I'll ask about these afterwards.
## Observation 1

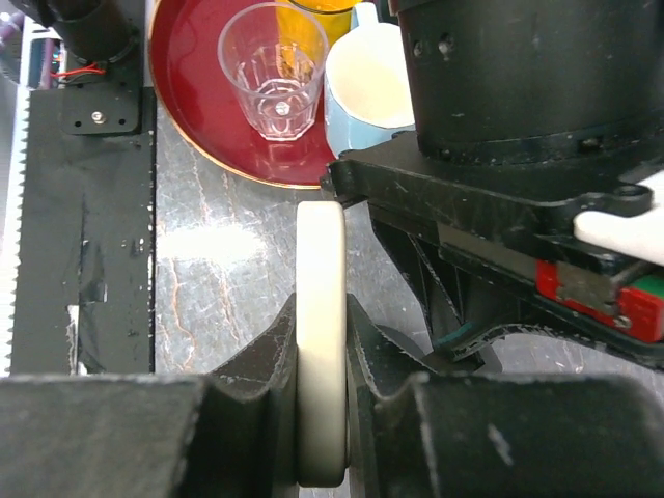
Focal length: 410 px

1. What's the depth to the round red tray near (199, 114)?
From the lens, the round red tray near (199, 114) is about 38.9 centimetres away.
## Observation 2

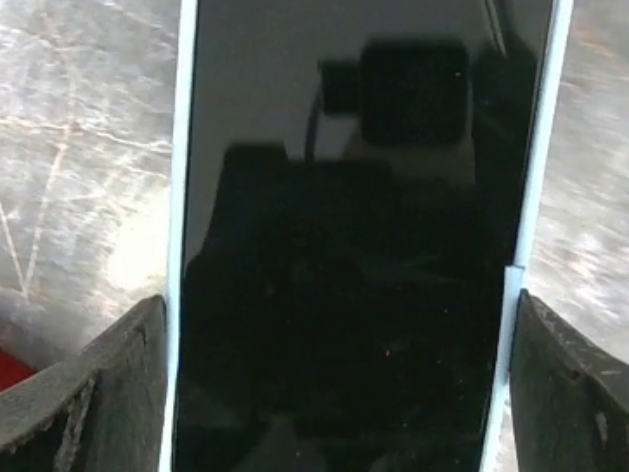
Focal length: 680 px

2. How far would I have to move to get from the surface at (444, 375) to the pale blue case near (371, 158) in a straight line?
distance from the surface at (444, 375) to the pale blue case near (371, 158) is roughly 5.0 centimetres
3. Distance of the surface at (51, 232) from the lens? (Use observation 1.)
The distance from the camera to the surface at (51, 232) is 35.8 centimetres.
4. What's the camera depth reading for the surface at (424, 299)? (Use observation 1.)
From the lens, the surface at (424, 299) is about 16.6 centimetres away.
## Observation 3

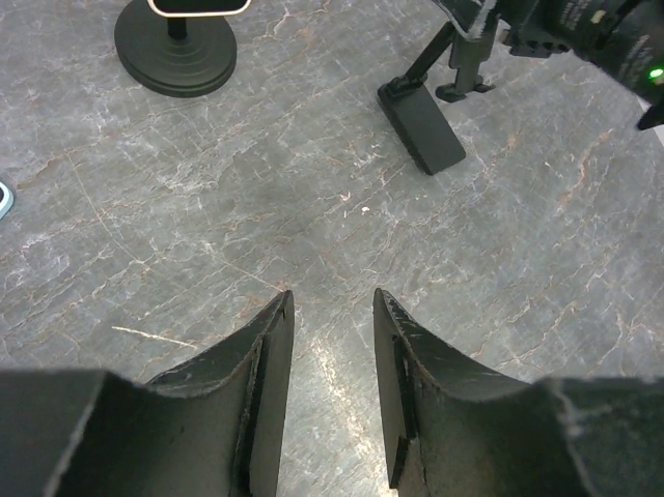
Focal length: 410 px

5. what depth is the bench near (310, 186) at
The bench near (310, 186) sits 41.3 centimetres from the camera.
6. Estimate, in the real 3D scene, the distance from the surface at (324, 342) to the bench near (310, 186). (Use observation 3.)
From the surface at (324, 342) to the bench near (310, 186) it is 15.5 centimetres.
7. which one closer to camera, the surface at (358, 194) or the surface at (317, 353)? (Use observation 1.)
Comparing the surface at (358, 194) with the surface at (317, 353), the nearer to the camera is the surface at (317, 353).
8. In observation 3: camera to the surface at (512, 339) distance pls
The camera sees the surface at (512, 339) at a depth of 44.2 centimetres.
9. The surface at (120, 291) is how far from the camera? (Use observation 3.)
From the lens, the surface at (120, 291) is about 33.8 centimetres away.
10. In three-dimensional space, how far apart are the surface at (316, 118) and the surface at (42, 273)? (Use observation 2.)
The segment joining the surface at (316, 118) and the surface at (42, 273) has a length of 12.5 centimetres.
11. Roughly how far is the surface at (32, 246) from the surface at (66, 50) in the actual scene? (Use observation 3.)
Going straight from the surface at (32, 246) to the surface at (66, 50) covers 18.7 centimetres.
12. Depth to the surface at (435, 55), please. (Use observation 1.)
The estimated depth of the surface at (435, 55) from the camera is 8.4 centimetres.
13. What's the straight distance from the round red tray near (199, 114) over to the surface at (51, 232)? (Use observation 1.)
The 3D distance between the round red tray near (199, 114) and the surface at (51, 232) comes to 17.0 centimetres.
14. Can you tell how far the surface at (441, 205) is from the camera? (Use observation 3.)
The image puts the surface at (441, 205) at a depth of 45.5 centimetres.
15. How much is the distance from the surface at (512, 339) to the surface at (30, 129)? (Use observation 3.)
The straight-line distance between the surface at (512, 339) and the surface at (30, 129) is 50.7 centimetres.
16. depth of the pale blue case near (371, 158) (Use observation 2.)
The distance between the lens and the pale blue case near (371, 158) is 13.6 centimetres.
